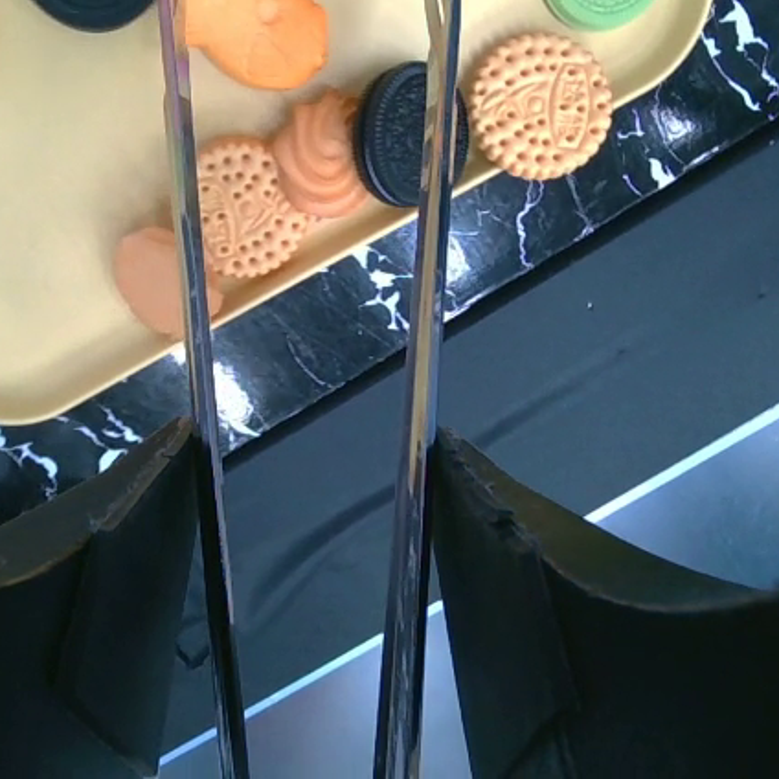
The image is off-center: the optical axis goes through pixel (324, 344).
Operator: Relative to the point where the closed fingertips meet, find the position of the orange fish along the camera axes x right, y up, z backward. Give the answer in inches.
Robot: -0.8, 4.6, -2.7
